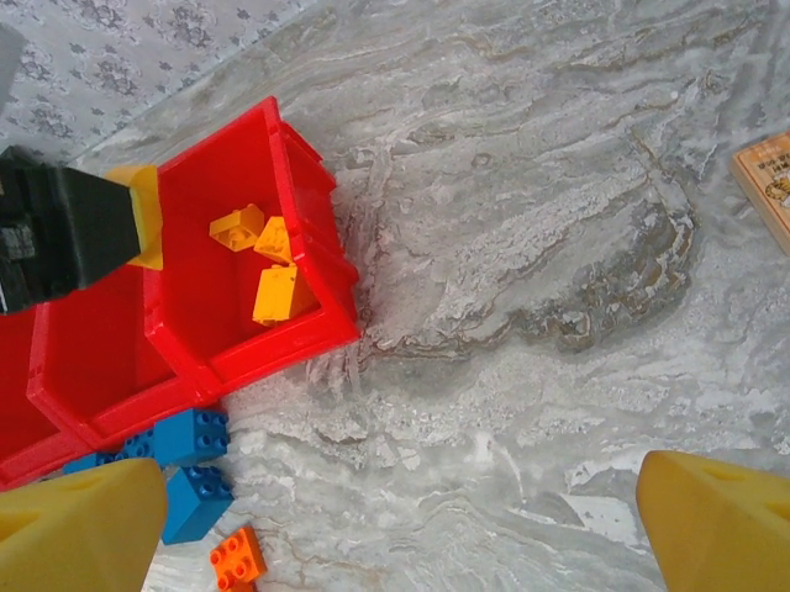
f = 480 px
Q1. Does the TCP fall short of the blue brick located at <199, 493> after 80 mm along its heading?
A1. Yes.

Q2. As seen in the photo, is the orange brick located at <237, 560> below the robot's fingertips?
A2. Yes.

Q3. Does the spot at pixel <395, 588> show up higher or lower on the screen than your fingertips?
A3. Lower.

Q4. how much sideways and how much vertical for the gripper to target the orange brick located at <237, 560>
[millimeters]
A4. 104 mm left / 215 mm down.

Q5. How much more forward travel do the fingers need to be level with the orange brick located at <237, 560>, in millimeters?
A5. Approximately 138 mm.

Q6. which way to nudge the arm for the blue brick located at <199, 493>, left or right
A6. Left.

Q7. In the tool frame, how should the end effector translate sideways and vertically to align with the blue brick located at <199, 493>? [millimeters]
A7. 131 mm left / 181 mm down.

